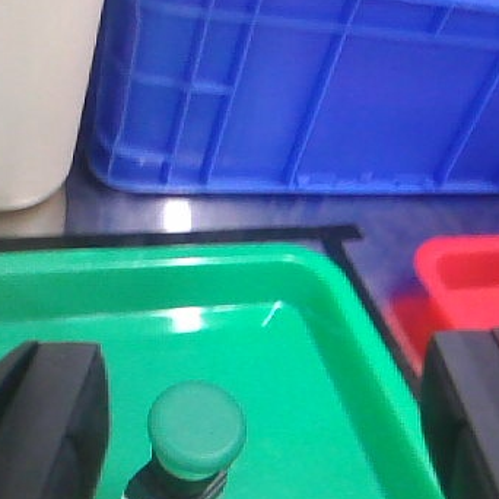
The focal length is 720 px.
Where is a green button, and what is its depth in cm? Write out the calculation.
Location: (193, 420)
Edge pixels: (196, 381), (196, 479)
Span in pixels = 479 - 381 = 98 px
True span ~ 3.6 cm
Depth = focal length * true span / span in pixels = 720 * 3.6 / 98 = 26.4 cm
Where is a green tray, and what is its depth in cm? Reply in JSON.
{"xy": [333, 493], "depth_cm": 35.0}
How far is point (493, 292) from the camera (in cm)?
50.6
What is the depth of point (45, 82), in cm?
38.7
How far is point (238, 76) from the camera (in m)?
0.451
